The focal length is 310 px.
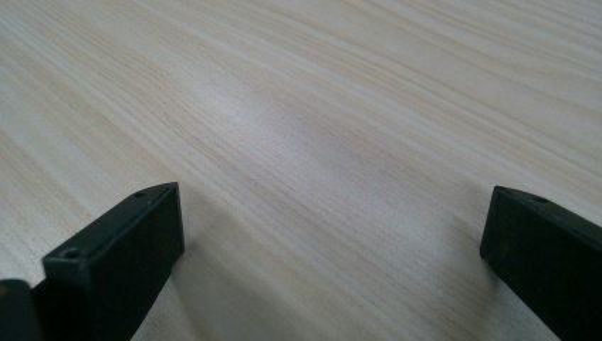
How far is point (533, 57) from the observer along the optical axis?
0.142m

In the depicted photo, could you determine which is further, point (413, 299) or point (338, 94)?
point (338, 94)

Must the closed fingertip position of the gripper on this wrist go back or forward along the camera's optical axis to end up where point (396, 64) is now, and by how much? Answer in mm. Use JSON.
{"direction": "forward", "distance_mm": 28}

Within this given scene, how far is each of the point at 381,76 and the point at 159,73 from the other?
0.329 ft

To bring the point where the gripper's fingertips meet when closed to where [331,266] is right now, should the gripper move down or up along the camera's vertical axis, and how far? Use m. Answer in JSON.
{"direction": "down", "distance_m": 0.025}

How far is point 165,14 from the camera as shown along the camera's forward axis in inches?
6.21

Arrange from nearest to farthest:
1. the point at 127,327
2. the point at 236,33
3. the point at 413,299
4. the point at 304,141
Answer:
the point at 127,327
the point at 413,299
the point at 304,141
the point at 236,33

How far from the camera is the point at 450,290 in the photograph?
98 millimetres

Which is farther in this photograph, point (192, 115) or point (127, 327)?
point (192, 115)

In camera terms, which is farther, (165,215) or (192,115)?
(192,115)

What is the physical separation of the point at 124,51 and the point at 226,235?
0.106m

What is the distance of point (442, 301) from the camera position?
9.7cm

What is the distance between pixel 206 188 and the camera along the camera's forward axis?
0.377ft

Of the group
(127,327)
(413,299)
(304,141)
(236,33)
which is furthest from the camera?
(236,33)

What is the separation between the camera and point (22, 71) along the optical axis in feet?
0.468

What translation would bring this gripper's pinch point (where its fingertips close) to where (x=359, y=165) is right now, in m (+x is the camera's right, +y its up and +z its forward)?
(0.014, 0.008, 0.006)

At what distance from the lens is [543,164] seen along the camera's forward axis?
11.7 cm

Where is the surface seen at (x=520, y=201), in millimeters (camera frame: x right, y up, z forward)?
(52, -7, 73)

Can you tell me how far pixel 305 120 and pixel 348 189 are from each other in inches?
1.37

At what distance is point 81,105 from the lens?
13.3cm

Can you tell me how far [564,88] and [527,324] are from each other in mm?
102

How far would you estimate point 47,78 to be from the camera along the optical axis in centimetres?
14.0

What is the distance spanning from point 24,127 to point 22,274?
0.063 m

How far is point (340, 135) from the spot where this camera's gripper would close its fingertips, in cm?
2.5

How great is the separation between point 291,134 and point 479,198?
7.4 cm

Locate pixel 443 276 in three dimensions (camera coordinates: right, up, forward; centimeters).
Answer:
(4.7, -3.5, 10.0)

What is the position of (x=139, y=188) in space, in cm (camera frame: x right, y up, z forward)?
(-6.0, -0.7, 11.5)
